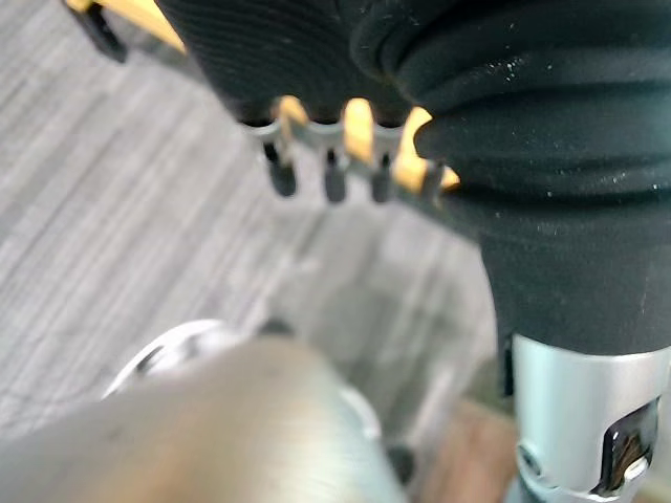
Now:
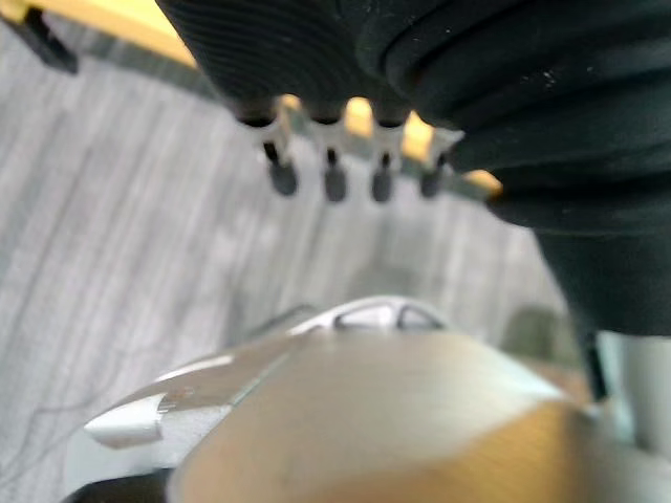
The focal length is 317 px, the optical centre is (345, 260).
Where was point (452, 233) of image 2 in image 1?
[438, 268]
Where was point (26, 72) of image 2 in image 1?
[80, 54]
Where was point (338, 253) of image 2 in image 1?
[324, 265]
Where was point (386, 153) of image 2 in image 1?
on the gripper
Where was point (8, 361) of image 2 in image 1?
out of view
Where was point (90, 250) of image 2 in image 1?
[96, 219]
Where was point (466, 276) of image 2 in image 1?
[444, 311]
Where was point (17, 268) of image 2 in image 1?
[27, 222]
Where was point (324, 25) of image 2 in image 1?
on the gripper
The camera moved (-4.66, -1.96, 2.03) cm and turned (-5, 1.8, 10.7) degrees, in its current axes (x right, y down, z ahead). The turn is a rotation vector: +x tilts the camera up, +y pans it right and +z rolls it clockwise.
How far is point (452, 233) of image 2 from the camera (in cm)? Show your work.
Same point in image 1: (438, 268)
Lens distortion: small
Without the rotation = (438, 268) rotated by (5, -1.8, -10.7) degrees = (425, 224)
Parallax in x = 425 - 452 = -27 px
Pixels from centre = 425 - 345 = 80 px
Depth = (focal length · move right - pixels from centre · move ahead) / parallax = (317 · (-4.66) - 80 · 2.03) / (-27) = (-1477.22 - 162.4) / (-27) = -1639.62 / (-27) = 60.7 cm
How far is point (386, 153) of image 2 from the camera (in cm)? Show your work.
Same point in image 1: it moves with the camera, so can't triangulate
Depth ≈ 14.6 cm
